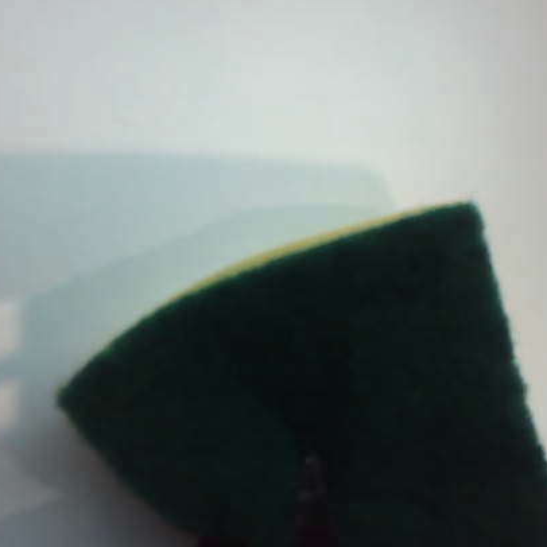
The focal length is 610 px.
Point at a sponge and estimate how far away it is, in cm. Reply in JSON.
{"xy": [352, 349], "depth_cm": 8.9}
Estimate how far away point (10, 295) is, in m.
0.100
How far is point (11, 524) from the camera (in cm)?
9.5
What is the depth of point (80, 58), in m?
0.110
